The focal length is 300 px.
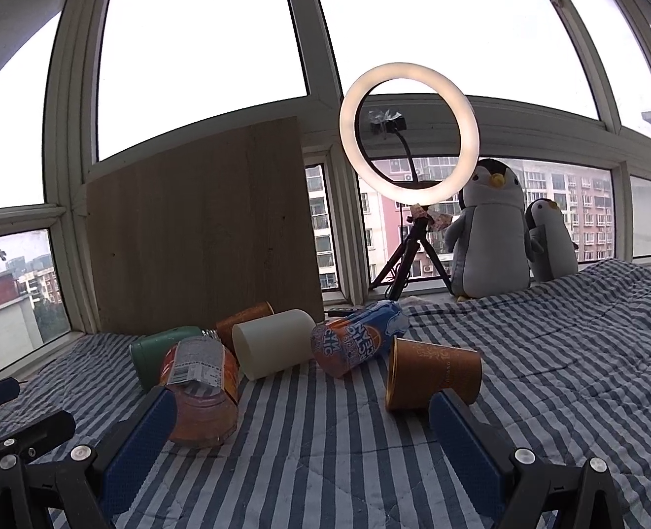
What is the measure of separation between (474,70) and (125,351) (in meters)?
1.031

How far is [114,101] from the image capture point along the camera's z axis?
60.8 centimetres

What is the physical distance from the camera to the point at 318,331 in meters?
0.355

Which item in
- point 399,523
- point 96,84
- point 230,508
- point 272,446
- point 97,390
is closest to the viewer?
point 399,523

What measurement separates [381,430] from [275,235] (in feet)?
1.361

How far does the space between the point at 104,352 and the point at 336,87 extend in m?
0.752

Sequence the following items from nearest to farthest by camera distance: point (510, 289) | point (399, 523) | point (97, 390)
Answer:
1. point (399, 523)
2. point (97, 390)
3. point (510, 289)

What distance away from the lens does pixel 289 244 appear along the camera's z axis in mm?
571

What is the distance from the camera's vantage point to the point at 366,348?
34.8 centimetres

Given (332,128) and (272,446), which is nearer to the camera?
(272,446)

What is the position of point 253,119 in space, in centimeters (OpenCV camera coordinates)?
(-15.0, -31.9, 59.5)

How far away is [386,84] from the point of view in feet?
1.505

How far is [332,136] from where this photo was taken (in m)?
0.592

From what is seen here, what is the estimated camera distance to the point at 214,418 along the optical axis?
22.8 centimetres

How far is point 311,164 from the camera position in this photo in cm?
64.3

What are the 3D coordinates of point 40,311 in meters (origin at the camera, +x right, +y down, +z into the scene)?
(-0.756, 0.097, 0.535)

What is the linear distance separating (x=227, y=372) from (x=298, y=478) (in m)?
0.125

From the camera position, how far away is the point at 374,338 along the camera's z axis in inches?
14.12

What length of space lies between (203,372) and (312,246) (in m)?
0.364

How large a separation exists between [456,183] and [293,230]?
306mm

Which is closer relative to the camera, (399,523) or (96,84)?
(399,523)

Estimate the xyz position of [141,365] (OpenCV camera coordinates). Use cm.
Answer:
(-23.1, 12.3, 31.5)

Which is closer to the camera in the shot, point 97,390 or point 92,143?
point 97,390
